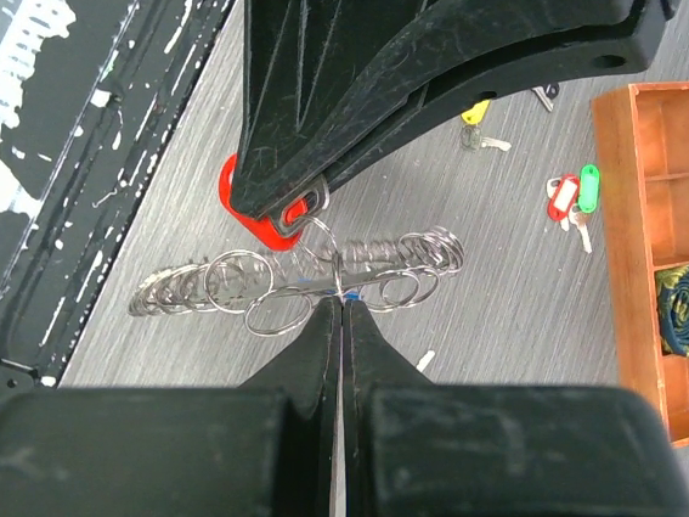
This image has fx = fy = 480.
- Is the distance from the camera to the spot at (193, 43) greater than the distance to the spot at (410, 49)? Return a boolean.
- True
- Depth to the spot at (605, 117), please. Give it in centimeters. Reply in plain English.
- 45.9 cm or so.
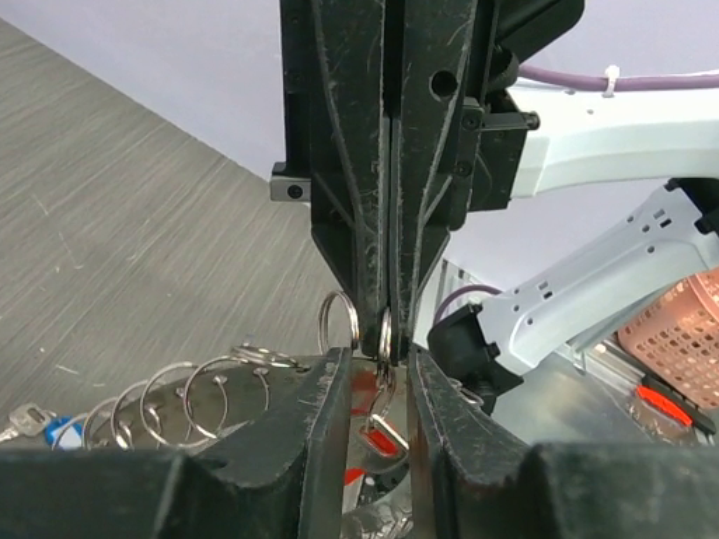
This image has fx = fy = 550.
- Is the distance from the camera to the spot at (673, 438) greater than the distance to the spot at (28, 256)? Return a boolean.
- True
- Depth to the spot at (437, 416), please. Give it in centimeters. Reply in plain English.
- 9.3 cm or so.
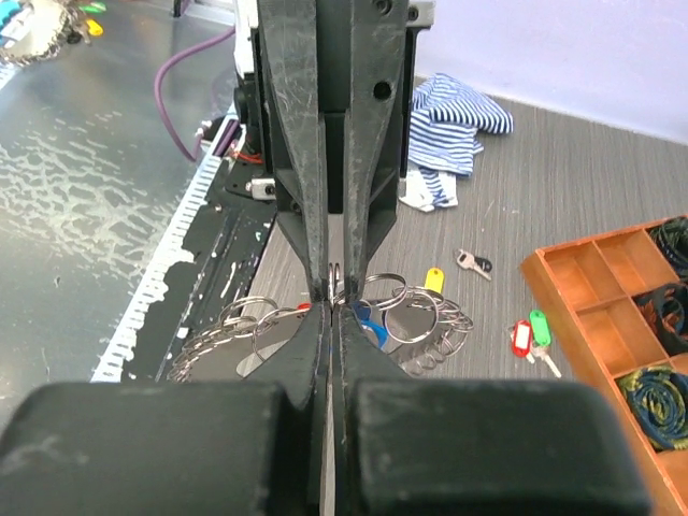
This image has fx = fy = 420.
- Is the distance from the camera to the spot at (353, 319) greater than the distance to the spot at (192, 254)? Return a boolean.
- False
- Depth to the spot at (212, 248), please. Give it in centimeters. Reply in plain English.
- 55.0 cm or so.
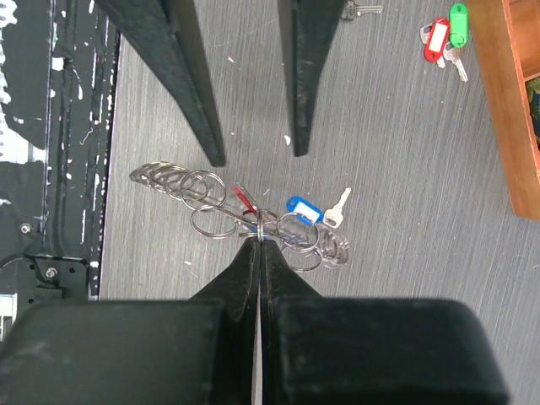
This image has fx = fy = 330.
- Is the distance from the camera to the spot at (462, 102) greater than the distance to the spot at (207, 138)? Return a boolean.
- True
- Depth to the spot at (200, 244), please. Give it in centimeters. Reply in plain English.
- 38.9 cm or so.
